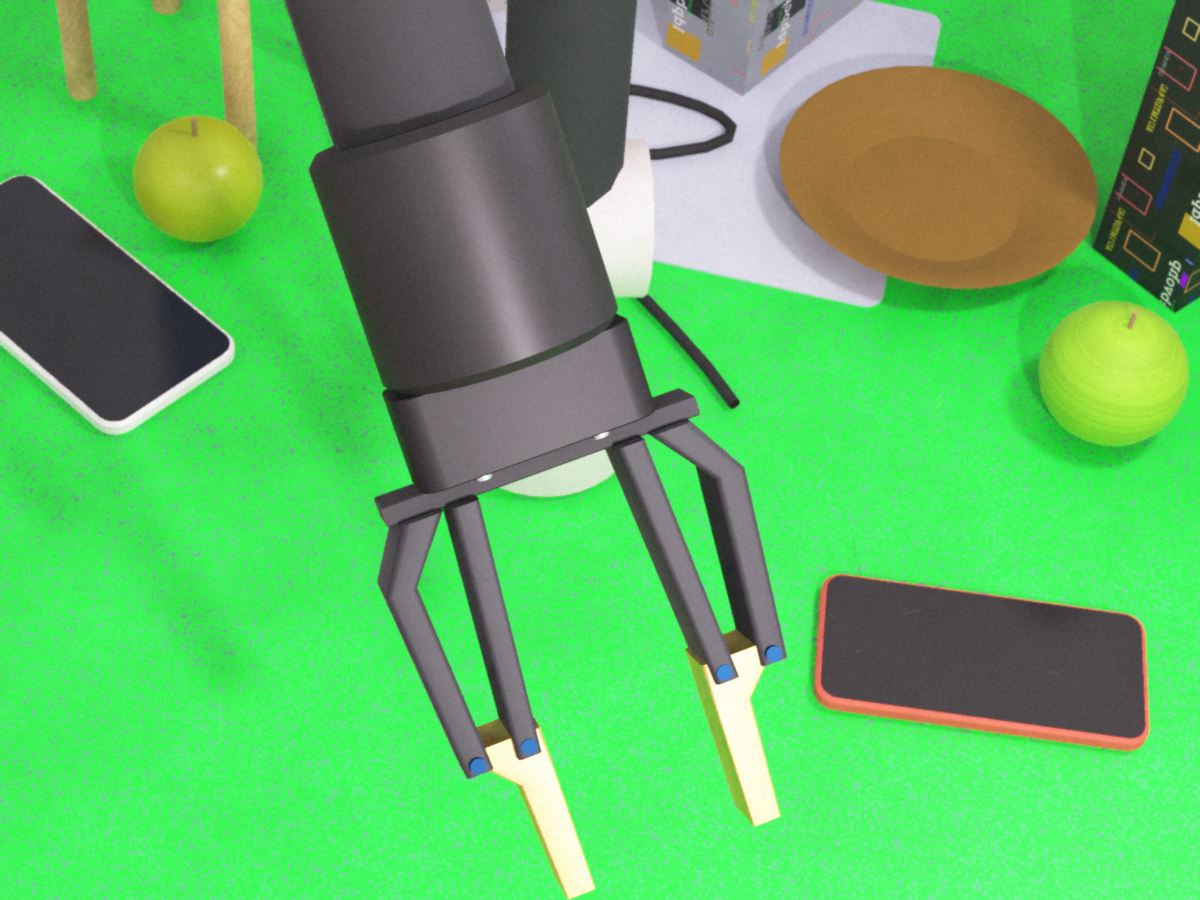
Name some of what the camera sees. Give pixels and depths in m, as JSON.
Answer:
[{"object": "phone", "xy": [982, 662], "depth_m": 0.992}]

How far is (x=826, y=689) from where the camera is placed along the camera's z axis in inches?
38.46

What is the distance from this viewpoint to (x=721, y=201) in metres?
1.171

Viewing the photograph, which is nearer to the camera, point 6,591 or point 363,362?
point 6,591

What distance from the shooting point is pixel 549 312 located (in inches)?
23.78

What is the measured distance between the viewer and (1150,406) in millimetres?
1046

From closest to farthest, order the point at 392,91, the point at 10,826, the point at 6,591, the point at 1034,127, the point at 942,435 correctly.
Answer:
the point at 392,91, the point at 10,826, the point at 6,591, the point at 942,435, the point at 1034,127

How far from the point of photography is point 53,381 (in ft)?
3.461

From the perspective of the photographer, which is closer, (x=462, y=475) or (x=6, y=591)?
(x=462, y=475)

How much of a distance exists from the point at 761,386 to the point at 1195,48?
0.250 m

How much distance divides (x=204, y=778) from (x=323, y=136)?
381mm

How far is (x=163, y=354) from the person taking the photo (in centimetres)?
106.9

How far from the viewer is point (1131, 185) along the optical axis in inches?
44.34

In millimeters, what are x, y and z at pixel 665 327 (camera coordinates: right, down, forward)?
(31, -58, 1108)

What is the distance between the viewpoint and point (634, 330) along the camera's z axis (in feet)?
3.646

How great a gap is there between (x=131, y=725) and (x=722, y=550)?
37.7 centimetres

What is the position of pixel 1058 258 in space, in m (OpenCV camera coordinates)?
(0.223, -0.093, 1.132)

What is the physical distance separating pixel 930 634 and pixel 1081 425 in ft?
0.436
